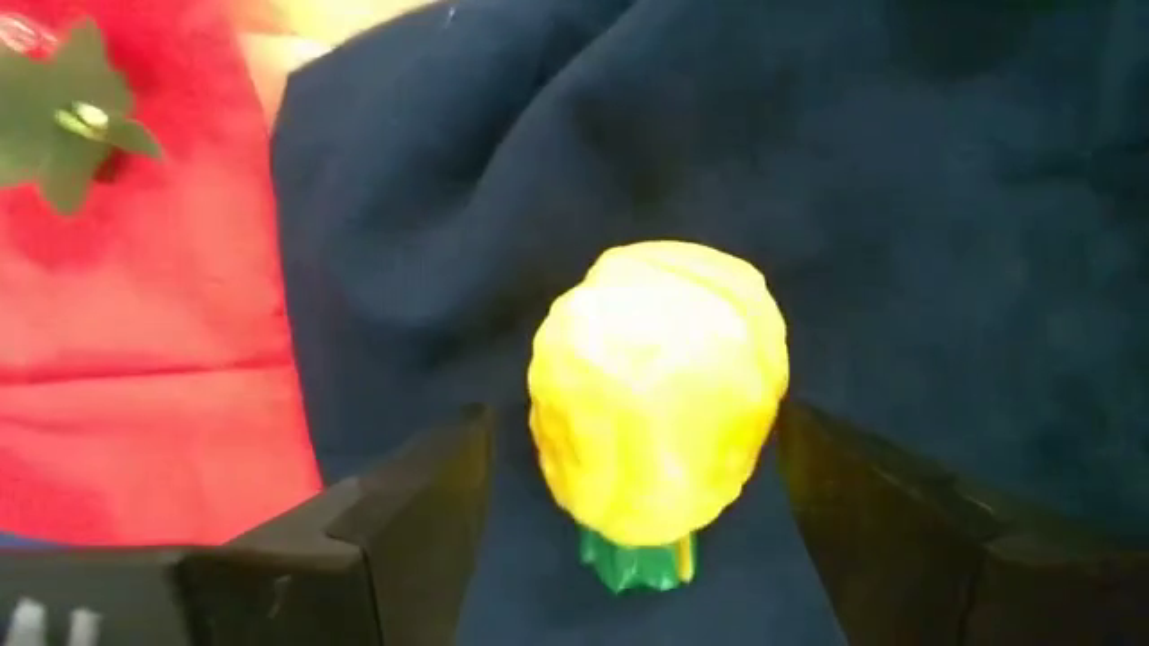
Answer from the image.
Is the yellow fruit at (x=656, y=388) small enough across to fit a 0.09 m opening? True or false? true
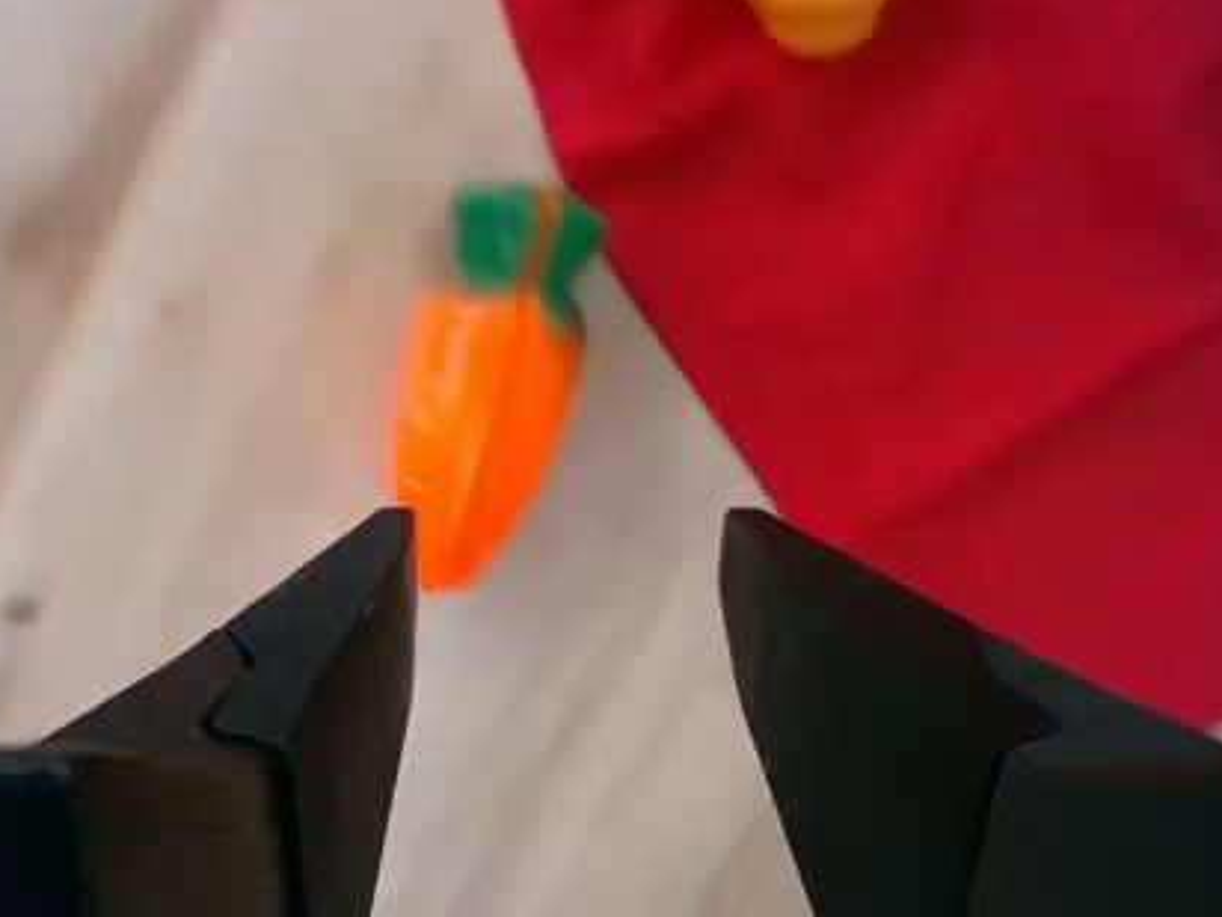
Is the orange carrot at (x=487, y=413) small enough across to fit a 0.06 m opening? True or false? true
